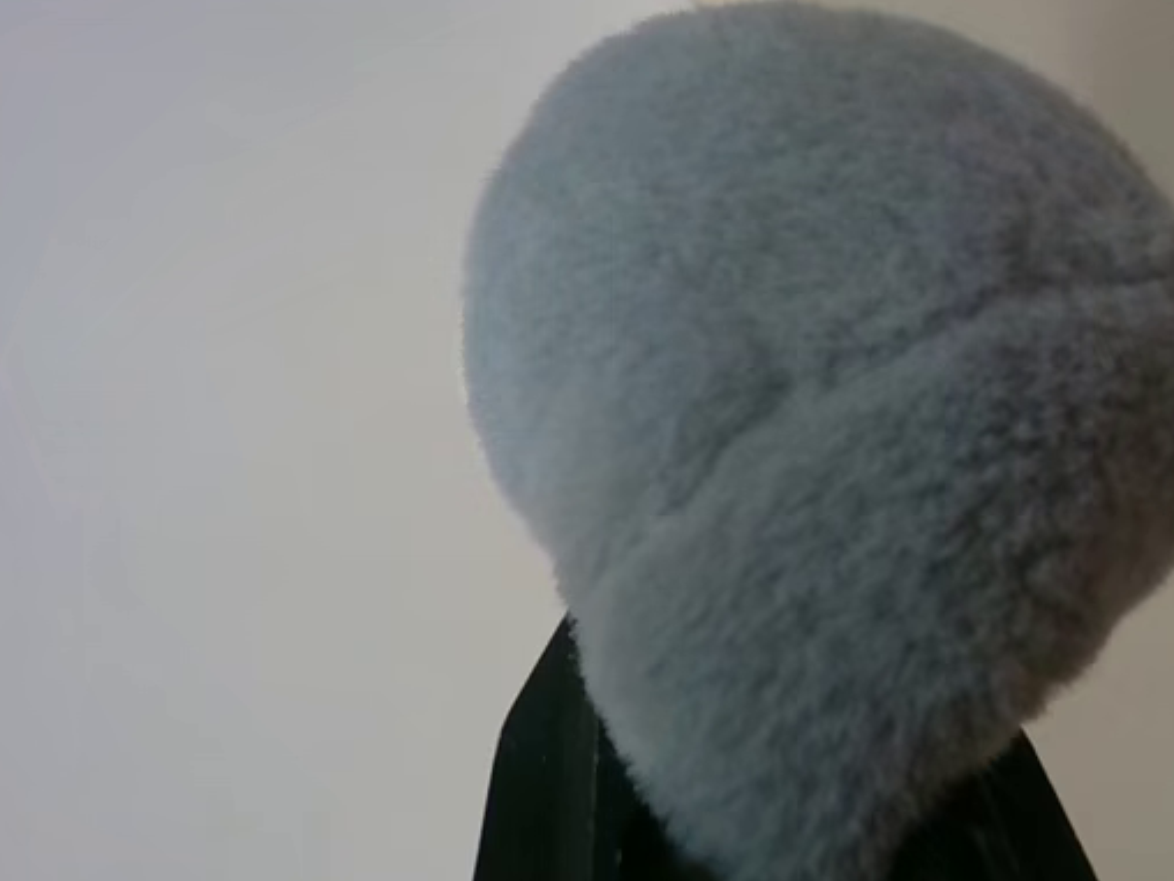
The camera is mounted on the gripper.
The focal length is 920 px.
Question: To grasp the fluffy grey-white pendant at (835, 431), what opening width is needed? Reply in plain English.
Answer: From the image, the width of the fluffy grey-white pendant at (835, 431) is estimated at 0.059 m.

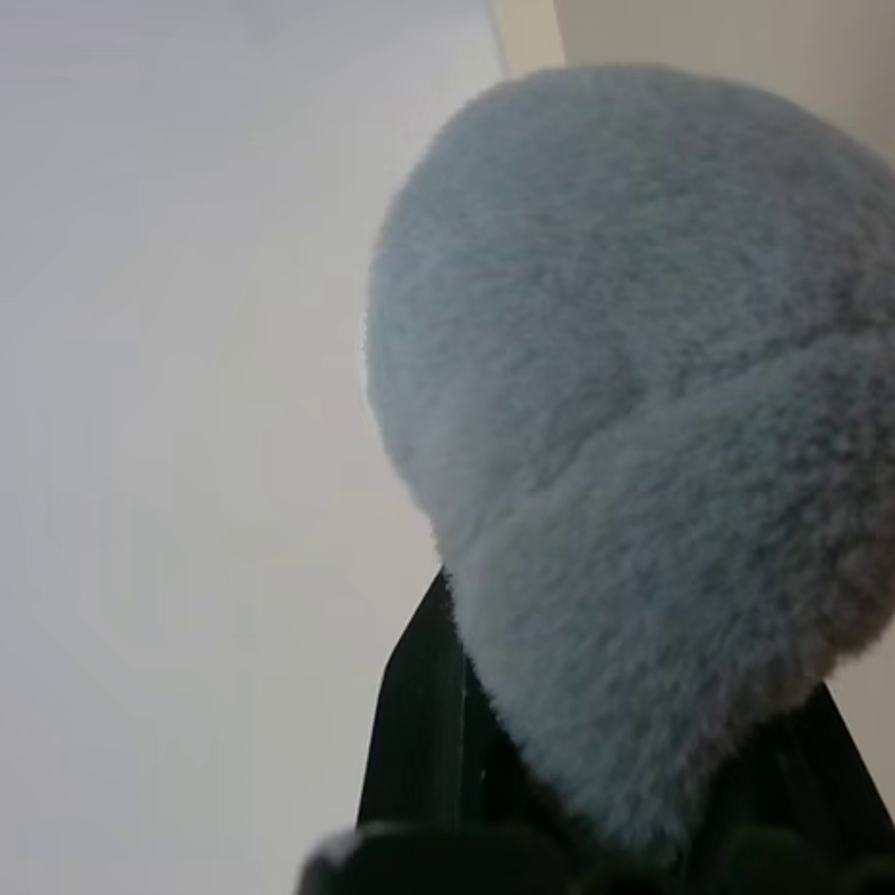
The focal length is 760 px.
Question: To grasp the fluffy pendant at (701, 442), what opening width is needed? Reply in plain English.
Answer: From the image, the width of the fluffy pendant at (701, 442) is estimated at 0.061 m.

